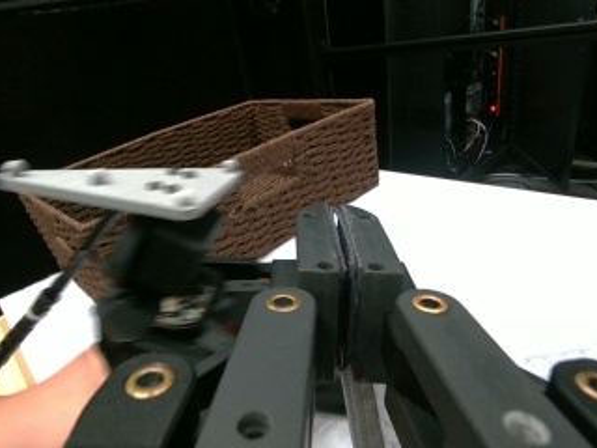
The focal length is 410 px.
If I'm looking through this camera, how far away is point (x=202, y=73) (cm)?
Roughly 106.6 cm
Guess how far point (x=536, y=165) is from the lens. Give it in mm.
Roughly 1614 mm
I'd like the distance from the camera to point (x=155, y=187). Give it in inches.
Roughly 6.3 in
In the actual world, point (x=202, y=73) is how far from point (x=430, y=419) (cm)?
Roughly 112.2 cm
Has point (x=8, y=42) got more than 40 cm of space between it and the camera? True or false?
True
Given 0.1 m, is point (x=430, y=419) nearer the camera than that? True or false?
True
